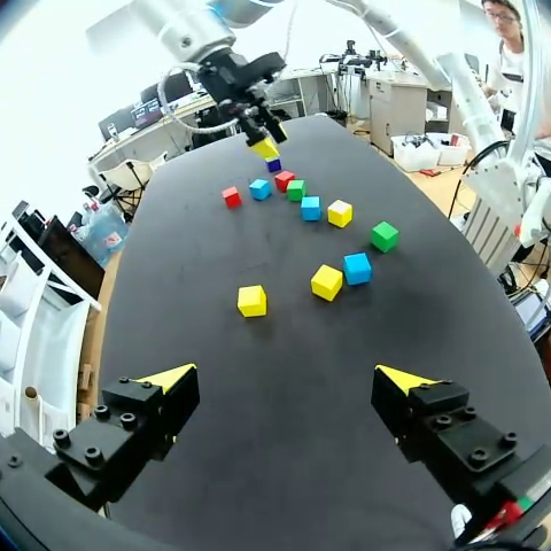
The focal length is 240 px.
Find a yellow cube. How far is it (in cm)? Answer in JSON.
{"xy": [327, 278], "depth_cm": 30.6}
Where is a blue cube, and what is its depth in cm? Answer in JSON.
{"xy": [358, 272], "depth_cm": 30.6}
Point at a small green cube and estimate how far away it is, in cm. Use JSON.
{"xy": [297, 188], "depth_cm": 43.5}
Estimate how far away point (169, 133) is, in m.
2.498
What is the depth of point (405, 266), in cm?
32.8
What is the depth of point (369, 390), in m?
0.243
